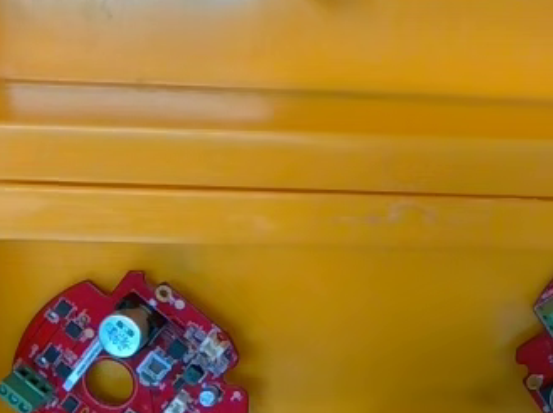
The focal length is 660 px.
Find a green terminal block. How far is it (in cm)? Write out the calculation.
Position in the image: (22, 388)
Edge pixels: (8, 374), (39, 405)
Apparent size = sqrt((39 - 8)**2 + (405 - 374)**2) = 44 px
Actual size ~ 1.6 cm
Depth = focal length * actual size / apparent size = 660 * 1.6 / 44 = 24.0 cm
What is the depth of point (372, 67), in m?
0.23
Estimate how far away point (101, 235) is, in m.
0.17
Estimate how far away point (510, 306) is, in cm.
25.4
